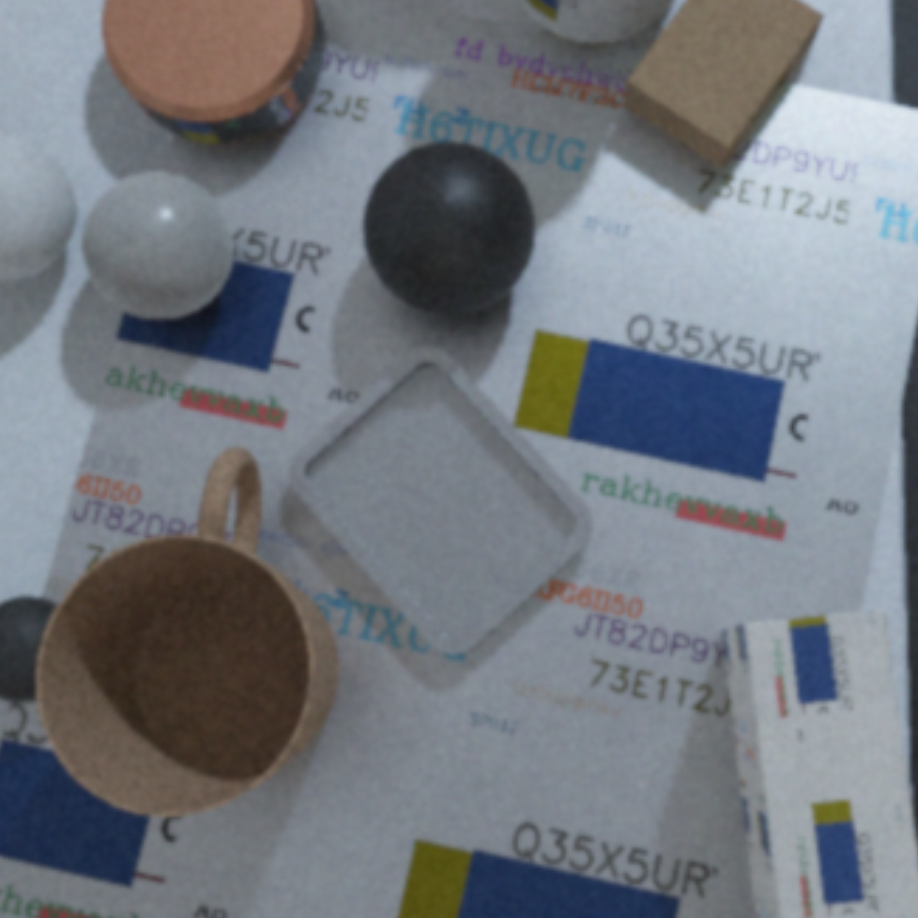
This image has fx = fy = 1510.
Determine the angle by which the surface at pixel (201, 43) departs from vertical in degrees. About 90 deg.
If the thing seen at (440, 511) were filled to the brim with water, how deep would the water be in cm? About 1 centimeter.
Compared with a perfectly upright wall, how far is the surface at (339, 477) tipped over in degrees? About 90 deg.
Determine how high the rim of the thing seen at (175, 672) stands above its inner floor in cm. About 9 centimeters.
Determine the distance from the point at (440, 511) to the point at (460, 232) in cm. About 11 centimeters.
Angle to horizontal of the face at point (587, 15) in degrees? About 90 deg.
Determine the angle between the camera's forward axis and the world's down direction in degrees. About 9 deg.
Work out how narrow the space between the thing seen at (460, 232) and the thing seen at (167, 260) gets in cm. About 5 centimeters.
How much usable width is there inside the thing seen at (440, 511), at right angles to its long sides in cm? About 7 centimeters.
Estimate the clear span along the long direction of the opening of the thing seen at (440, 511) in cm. About 9 centimeters.
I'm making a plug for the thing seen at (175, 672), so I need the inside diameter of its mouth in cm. About 9 centimeters.
